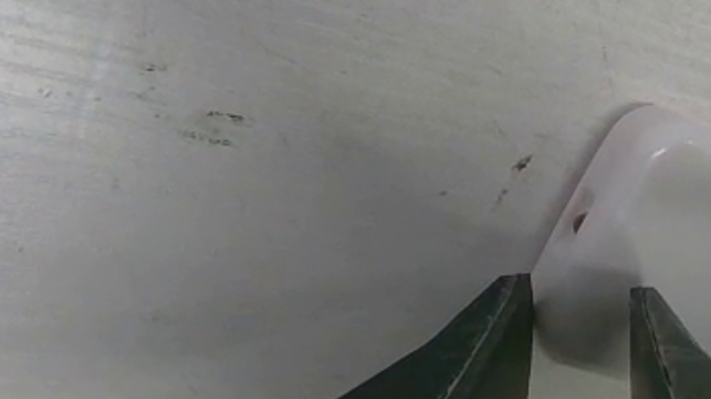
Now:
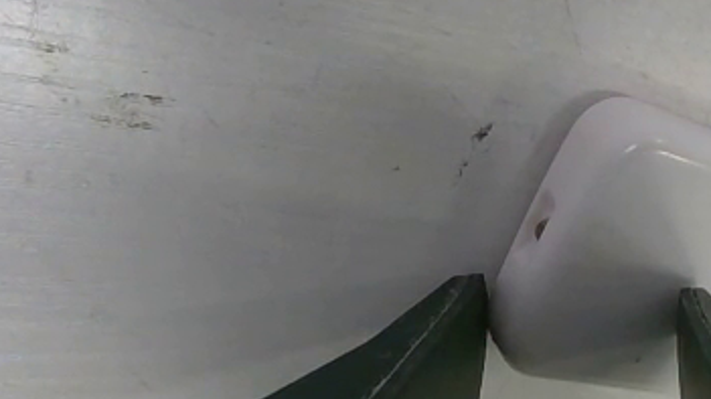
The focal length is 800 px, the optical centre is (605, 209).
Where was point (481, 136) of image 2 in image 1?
[520, 167]
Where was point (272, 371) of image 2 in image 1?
[312, 382]
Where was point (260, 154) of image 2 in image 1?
[324, 174]
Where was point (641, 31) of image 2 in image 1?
[666, 78]
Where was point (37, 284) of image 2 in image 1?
[109, 287]
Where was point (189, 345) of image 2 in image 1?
[239, 353]
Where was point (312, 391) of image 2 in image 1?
on the gripper
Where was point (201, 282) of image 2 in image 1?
[257, 292]
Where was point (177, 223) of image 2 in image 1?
[242, 235]
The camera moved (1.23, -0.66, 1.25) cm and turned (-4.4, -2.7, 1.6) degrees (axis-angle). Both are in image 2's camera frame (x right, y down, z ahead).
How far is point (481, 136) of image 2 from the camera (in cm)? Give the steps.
Match in image 1: (520, 167)
Lens distortion: small
Without the rotation = (520, 167) rotated by (4.4, 2.7, -1.6) degrees = (556, 107)
Parallax in x = 556 − 481 = 75 px
Pixels from centre = 556 − 605 = -49 px
Depth = (focal length × move right − pixels from centre × move ahead) ÷ parallax = (800 × 1.23 − (-49) × 1.25) ÷ 75 = (984 − (-61.25)) ÷ 75 = 1045.25 ÷ 75 = 13.9 cm
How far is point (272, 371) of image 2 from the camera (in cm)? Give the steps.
Match in image 1: (312, 382)
Lens distortion: small
Without the rotation = (312, 382) rotated by (4.4, 2.7, -1.6) degrees = (362, 324)
Parallax in x = 362 − 272 = 90 px
Pixels from centre = 362 − 605 = -243 px
Depth = (focal length × move right − pixels from centre × move ahead) ÷ parallax = (800 × 1.23 − (-243) × 1.25) ÷ 90 = (984 − (-303.75)) ÷ 90 = 1287.75 ÷ 90 = 14.3 cm
